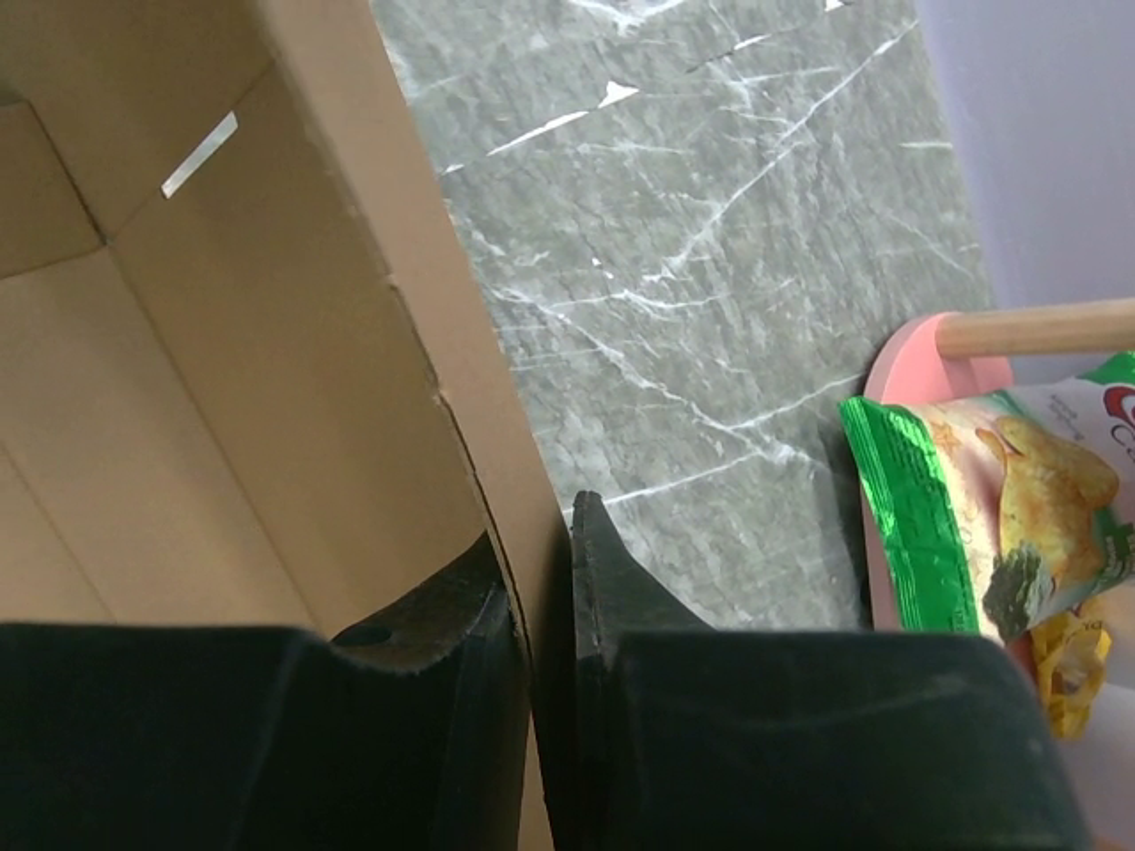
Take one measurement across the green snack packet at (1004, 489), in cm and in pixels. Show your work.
Real size ≈ 14.3 cm
Opposite edges: (989, 393), (1028, 628)
Size in pixels = √((1028 - 989)² + (628 - 393)²) = 238 px
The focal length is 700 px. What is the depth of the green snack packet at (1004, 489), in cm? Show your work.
Depth = focal length × real size / size in pixels = 700 × 14.3 / 238 = 42.1 cm
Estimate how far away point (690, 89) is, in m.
0.39
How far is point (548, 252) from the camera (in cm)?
34.6
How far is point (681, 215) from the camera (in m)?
0.39
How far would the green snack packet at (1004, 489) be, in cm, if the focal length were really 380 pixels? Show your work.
Depth = focal length × real size / size in pixels = 380 × 14.3 / 238 = 22.8 cm
